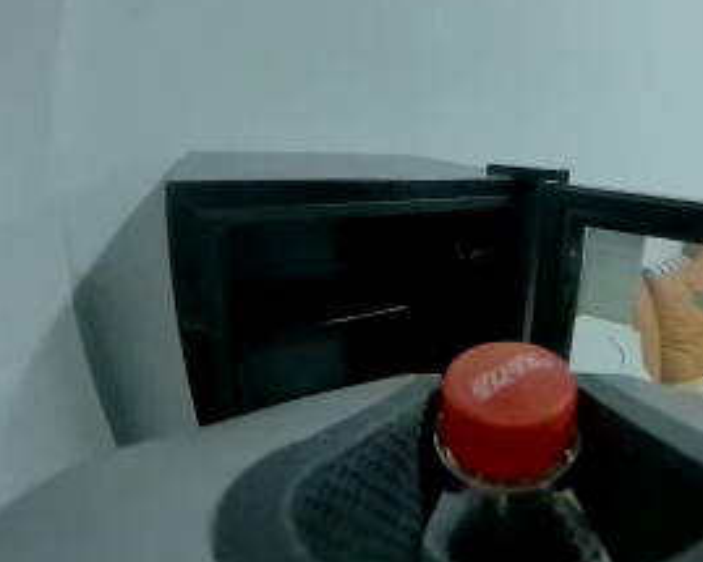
**More than 4.5 cm between the camera and the cap near column 508, row 409?**
yes

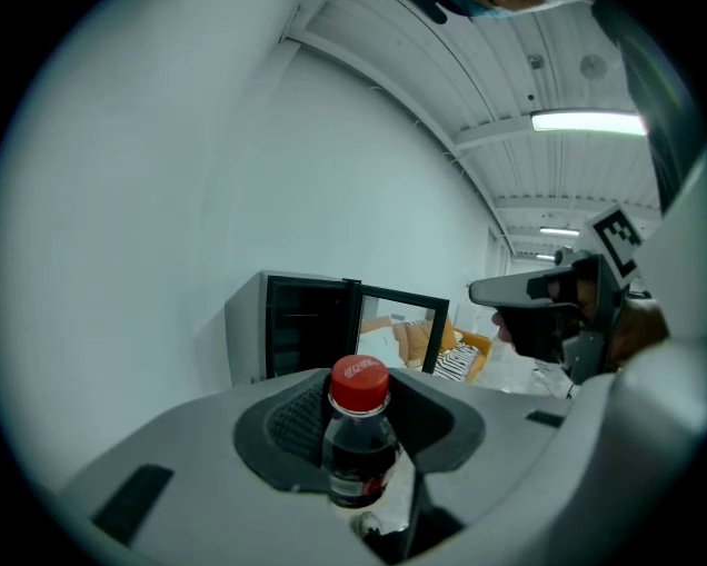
**More than 80 cm between the camera and pixel column 372, row 155?**
yes

